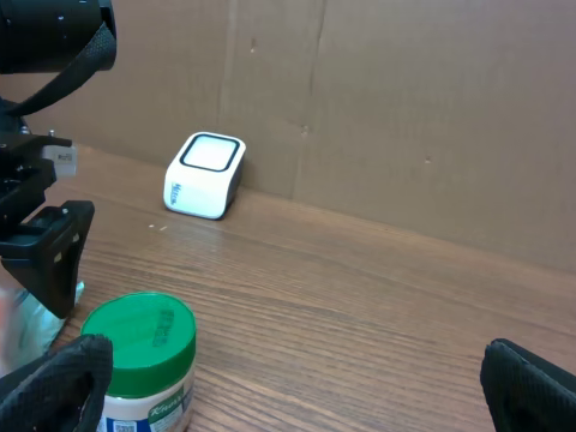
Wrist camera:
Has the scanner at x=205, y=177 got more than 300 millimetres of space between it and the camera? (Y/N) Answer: Y
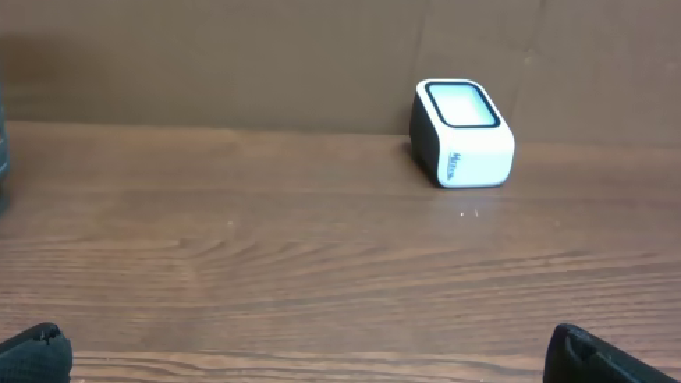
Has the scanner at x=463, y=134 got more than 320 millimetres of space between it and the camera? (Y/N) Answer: Y
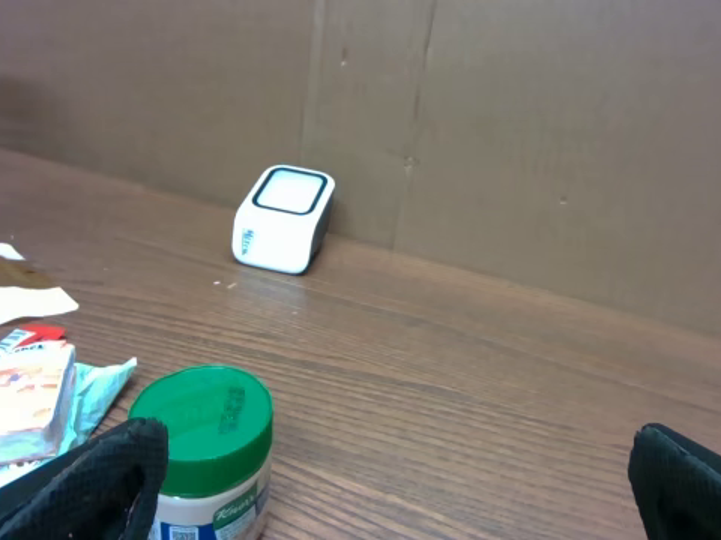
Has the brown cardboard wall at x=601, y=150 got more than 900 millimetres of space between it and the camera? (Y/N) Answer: N
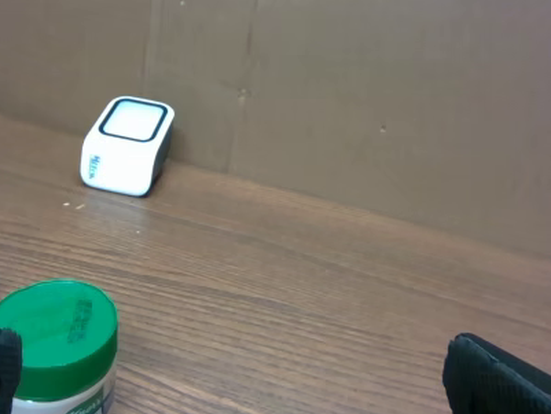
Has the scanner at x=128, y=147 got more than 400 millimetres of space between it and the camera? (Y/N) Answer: Y
